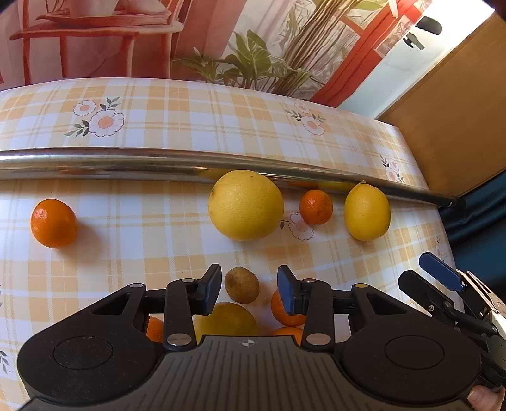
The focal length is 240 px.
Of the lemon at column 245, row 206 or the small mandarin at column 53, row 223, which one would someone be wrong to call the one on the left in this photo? the lemon
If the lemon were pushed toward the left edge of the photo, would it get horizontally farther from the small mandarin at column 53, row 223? no
